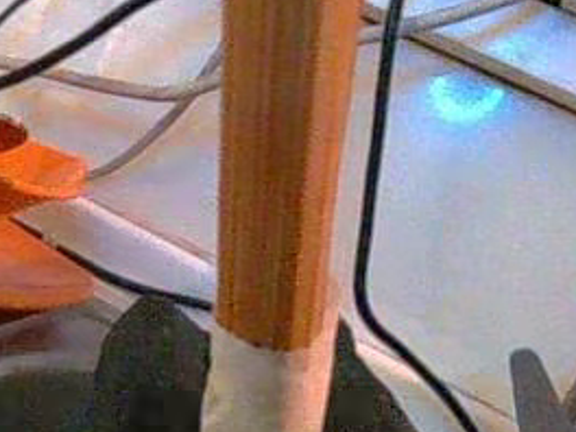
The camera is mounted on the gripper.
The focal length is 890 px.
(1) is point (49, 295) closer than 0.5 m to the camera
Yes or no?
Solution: yes
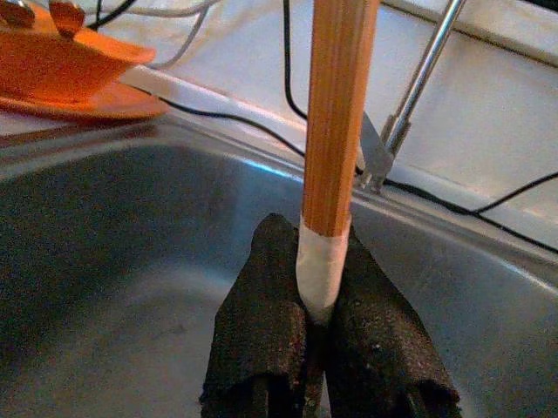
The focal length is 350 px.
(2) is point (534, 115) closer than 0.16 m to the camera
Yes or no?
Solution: no
